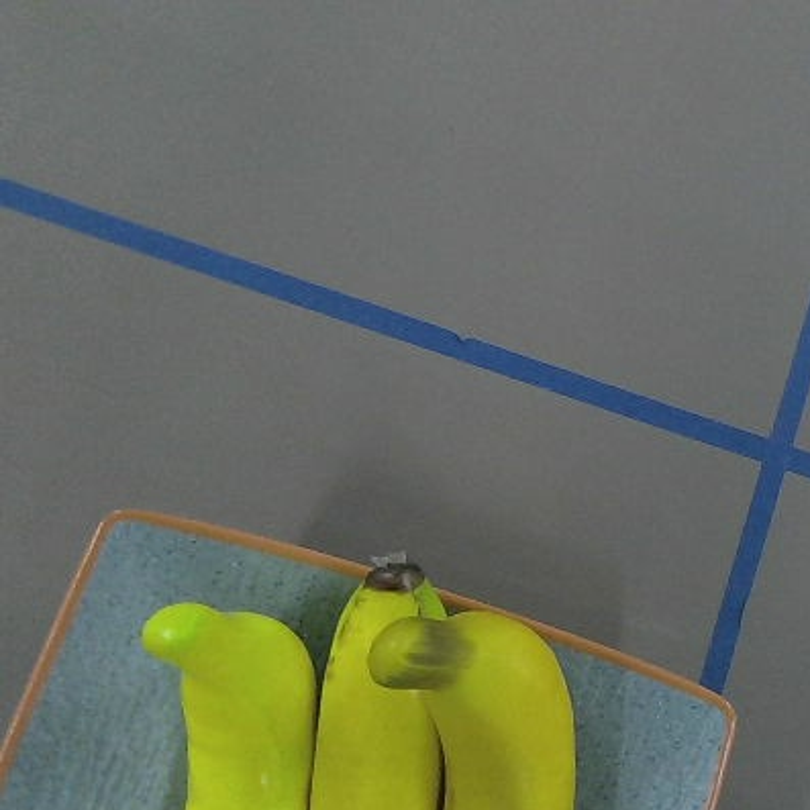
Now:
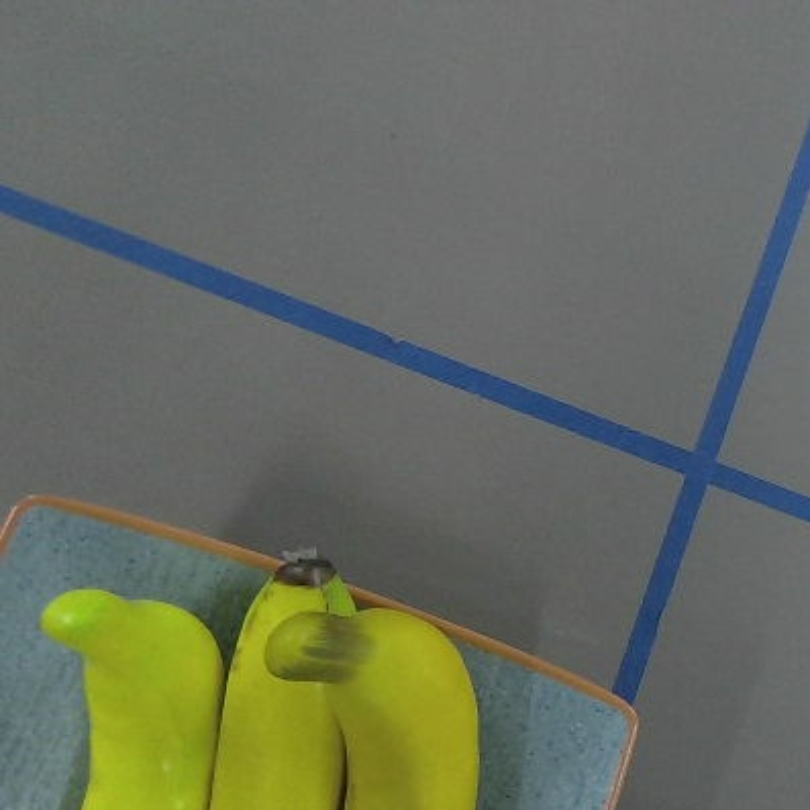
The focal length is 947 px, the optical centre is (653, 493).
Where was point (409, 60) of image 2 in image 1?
[462, 51]
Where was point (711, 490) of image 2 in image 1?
[788, 477]
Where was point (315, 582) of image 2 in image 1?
[406, 587]
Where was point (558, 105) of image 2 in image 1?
[615, 89]
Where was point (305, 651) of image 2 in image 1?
[408, 659]
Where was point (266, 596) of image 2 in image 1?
[357, 603]
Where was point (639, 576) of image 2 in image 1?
[720, 567]
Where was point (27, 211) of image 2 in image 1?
[91, 224]
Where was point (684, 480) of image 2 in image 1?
[761, 467]
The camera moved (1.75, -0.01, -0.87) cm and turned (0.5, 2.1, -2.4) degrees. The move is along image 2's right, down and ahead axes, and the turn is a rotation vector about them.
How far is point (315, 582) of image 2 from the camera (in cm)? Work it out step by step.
Same point in image 1: (406, 587)
Lens distortion: small
With the camera's turn undone = (406, 587) rotated by (-0.5, -2.1, 2.4) degrees = (364, 585)
Disparity in x = 364 - 315 = 49 px
Pixels from centre = 364 - 653 = -289 px
Depth = (focal length * move right - pixels from centre * move ahead) / disparity = (947 * 1.75 - (-289) * (-0.87)) / 49 = (1657.25 - 251.43) / 49 = 1405.82 / 49 = 28.7 cm
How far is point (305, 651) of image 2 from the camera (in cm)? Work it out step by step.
Same point in image 1: (408, 659)
Lens distortion: small
With the camera's turn undone = (408, 659) rotated by (-0.5, -2.1, 2.4) degrees = (363, 658)
Disparity in x = 363 - 305 = 58 px
Pixels from centre = 363 - 653 = -290 px
Depth = (focal length * move right - pixels from centre * move ahead) / disparity = (947 * 1.75 - (-290) * (-0.87)) / 58 = (1657.25 - 252.3) / 58 = 1404.95 / 58 = 24.2 cm
